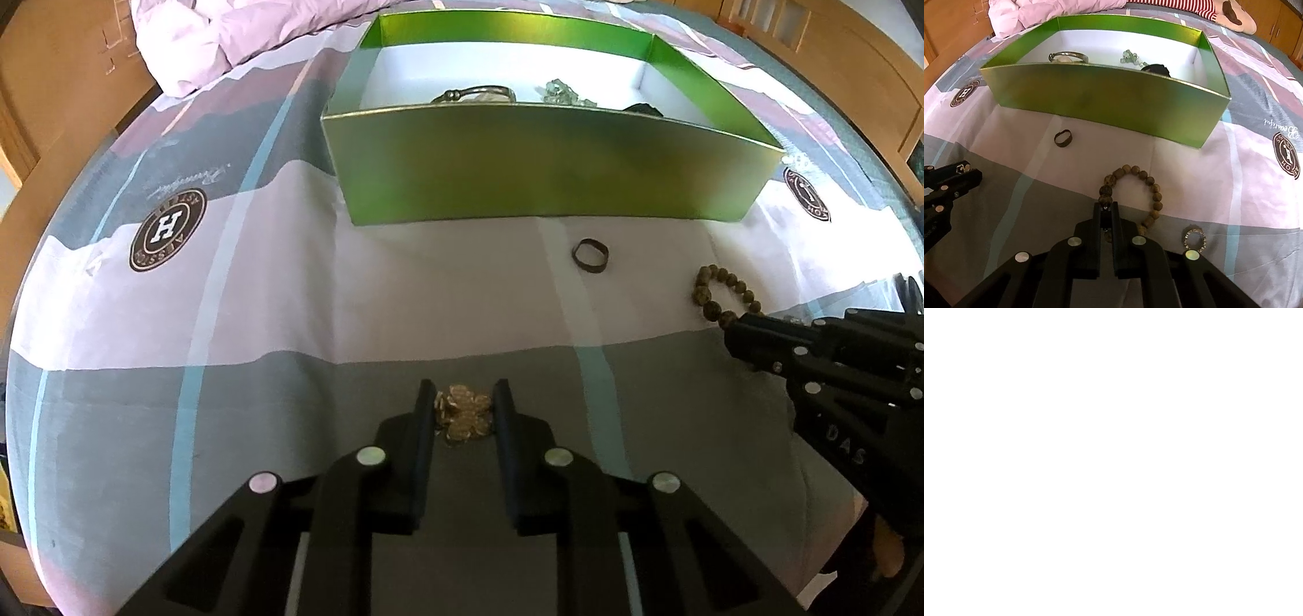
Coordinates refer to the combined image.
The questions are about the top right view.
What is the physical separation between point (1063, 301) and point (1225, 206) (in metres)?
0.16

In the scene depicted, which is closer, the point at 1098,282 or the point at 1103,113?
the point at 1098,282

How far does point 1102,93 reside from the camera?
0.15m

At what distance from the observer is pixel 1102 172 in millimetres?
155

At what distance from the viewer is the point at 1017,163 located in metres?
0.16

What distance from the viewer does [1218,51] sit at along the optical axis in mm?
286

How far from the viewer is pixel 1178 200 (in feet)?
0.46

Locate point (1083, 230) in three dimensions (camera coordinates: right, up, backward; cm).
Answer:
(-1.7, -4.2, -8.8)

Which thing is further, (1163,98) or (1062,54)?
(1062,54)

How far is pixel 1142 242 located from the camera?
0.08 m

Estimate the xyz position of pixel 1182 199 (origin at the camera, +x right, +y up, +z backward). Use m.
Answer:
(0.062, -0.040, -0.141)

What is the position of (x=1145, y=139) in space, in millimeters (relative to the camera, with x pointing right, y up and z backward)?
(33, 15, -173)

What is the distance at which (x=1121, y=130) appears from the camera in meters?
0.18

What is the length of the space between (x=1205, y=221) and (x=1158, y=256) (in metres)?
0.09

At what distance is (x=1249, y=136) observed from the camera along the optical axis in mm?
180

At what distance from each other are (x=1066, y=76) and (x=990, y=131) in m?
0.14

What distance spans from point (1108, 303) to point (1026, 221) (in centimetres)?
9.9

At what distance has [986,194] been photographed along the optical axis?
0.14 m

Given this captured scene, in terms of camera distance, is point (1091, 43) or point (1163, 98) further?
point (1091, 43)

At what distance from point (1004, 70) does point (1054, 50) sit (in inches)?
6.91

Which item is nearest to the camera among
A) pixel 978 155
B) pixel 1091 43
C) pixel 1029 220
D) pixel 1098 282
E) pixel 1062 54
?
pixel 1098 282

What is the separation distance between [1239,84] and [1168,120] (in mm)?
234

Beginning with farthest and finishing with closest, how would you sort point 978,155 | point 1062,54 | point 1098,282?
point 1062,54 → point 978,155 → point 1098,282
